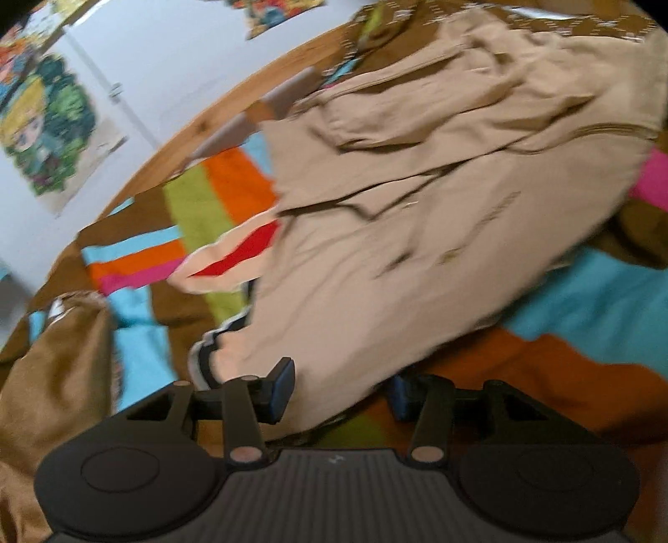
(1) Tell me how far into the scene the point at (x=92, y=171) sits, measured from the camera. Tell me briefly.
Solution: About 50.7 cm.
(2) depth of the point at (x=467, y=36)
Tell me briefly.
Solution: Somewhere near 35.5 cm.
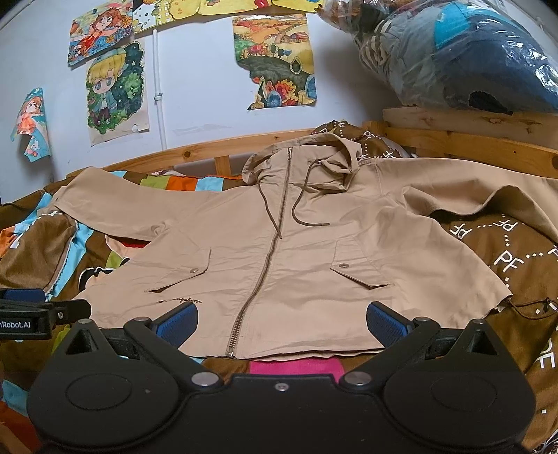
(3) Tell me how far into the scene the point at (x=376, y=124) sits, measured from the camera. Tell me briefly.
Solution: About 77.4 cm.
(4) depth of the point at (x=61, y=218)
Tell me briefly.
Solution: Somewhere near 43.0 cm.
